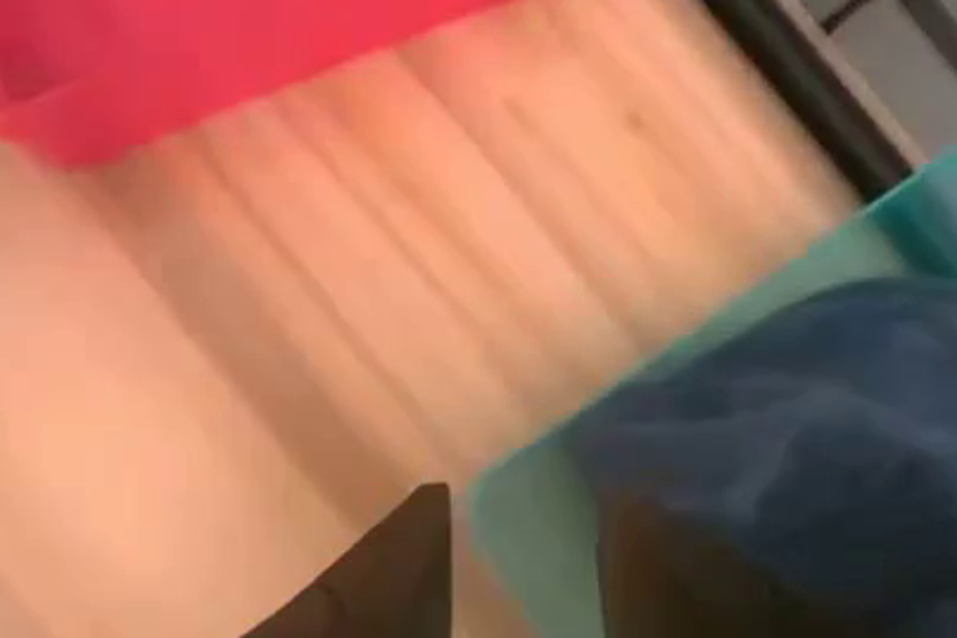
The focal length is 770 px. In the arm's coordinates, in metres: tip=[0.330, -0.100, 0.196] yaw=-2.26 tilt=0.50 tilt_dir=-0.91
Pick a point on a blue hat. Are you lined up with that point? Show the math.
Blue hat: at (872, 468)
Going straight down, the gripper lands at: (425, 495)
Offset right in the picture ≈ 0.143 m
Offset up in the picture ≈ 0.010 m
Picture right, in the arm's axes = (cos(yaw), sin(yaw)) = (cos(-2.26), sin(-2.26)) = (-0.636, -0.772)
Picture up, in the arm's axes = (-sin(yaw), cos(yaw)) = (0.772, -0.636)
Move = offset right * picture right + offset up * picture up = 0.143 * (-0.636, -0.772) + 0.010 * (0.772, -0.636) = (-0.083, -0.117) m
Goal = tip + move = (0.330, -0.100) + (-0.083, -0.117) = (0.247, -0.217) m
Distance to move = sqrt((-0.083)^2 + (-0.117)^2) = 0.143 m
Lined up (within 0.02 m)? 0.143 >= 0.02, so no
